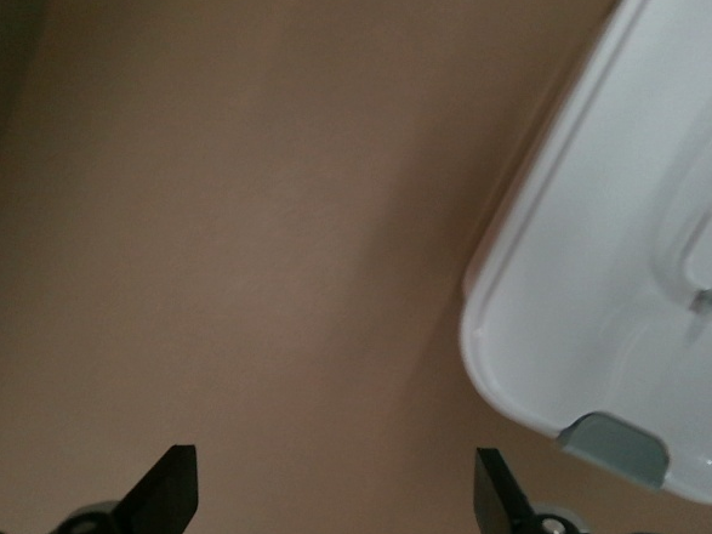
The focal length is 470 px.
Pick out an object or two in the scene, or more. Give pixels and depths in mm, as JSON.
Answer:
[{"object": "lid", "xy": [607, 263], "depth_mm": 254}, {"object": "clip", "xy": [615, 446], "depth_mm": 266}]

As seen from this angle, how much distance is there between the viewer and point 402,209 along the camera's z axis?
1.183 feet

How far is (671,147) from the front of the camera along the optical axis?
0.245 meters

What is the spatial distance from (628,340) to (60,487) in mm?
454

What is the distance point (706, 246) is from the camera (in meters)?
0.252

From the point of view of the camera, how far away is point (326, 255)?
14.47 inches

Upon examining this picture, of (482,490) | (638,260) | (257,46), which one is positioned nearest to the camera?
(482,490)

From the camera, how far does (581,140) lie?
0.244m

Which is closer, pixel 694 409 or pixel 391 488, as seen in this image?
pixel 694 409

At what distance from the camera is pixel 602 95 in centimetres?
24.0

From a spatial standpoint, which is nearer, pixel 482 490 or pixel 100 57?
pixel 482 490

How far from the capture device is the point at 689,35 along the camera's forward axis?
236 mm

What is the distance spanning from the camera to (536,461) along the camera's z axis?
375mm

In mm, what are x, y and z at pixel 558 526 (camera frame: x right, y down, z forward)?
(45, 58, 101)

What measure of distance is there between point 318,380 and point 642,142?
10.80 inches

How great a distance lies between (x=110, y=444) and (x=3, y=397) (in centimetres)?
9.5

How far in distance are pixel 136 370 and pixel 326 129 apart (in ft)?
0.805

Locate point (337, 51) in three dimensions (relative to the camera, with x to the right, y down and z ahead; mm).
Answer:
(-13, -159, 350)
